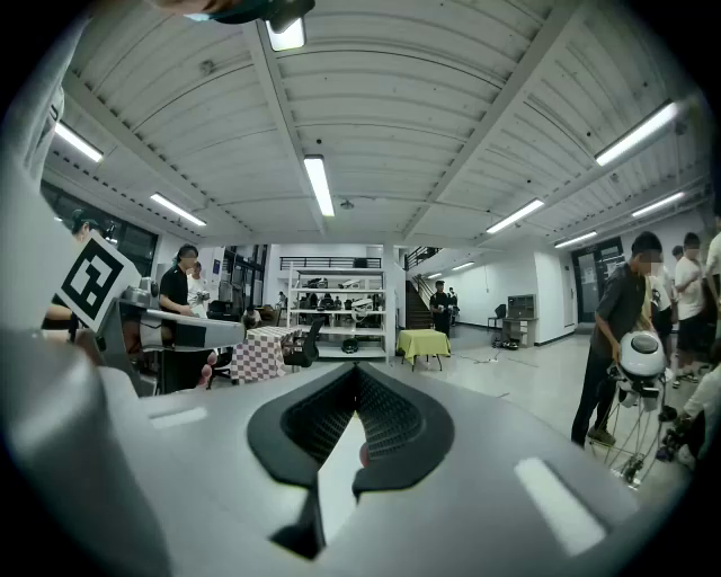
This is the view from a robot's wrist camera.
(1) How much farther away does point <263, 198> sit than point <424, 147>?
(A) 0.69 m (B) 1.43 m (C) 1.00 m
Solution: C
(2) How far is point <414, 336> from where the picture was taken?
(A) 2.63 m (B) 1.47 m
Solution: A
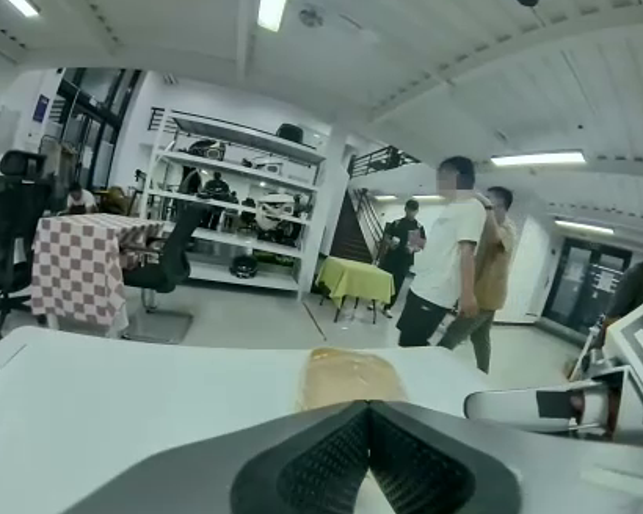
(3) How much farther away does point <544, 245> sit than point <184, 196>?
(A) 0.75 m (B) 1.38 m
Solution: B
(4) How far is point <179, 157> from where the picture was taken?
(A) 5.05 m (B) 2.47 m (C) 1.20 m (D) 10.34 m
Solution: B
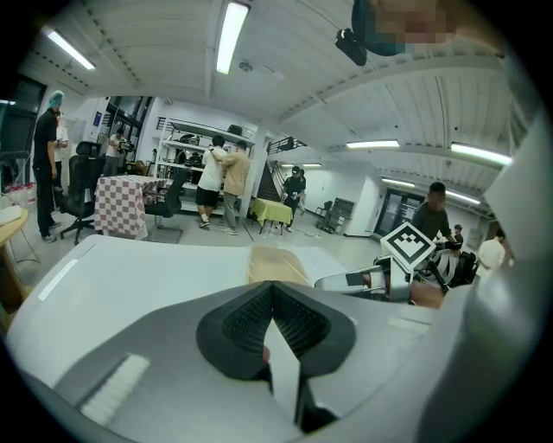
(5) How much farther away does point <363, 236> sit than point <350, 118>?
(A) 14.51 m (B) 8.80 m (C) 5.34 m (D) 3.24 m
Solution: D
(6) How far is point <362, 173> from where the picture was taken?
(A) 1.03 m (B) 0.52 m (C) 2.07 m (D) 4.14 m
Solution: D
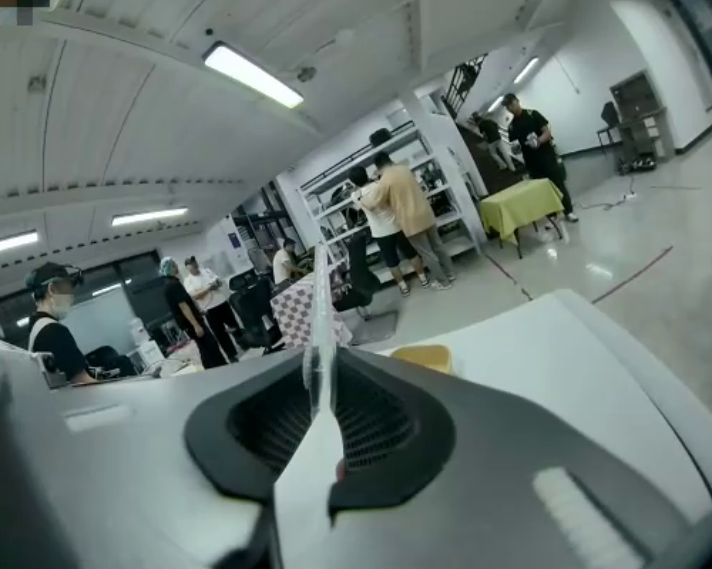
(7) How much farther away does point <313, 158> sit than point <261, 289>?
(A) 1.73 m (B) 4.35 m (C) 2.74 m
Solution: B
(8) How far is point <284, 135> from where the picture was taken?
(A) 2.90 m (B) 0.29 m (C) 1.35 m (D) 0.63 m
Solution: A
